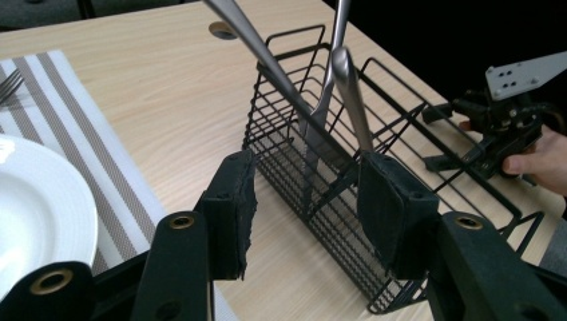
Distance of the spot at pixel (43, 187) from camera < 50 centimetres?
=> yes
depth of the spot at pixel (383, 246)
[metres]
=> 0.085 metres
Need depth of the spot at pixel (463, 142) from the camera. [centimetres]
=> 43.0 centimetres
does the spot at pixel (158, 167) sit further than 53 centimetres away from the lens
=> no
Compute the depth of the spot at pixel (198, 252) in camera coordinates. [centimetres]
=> 6.0 centimetres
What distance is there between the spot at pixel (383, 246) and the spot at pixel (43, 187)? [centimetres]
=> 26.4 centimetres
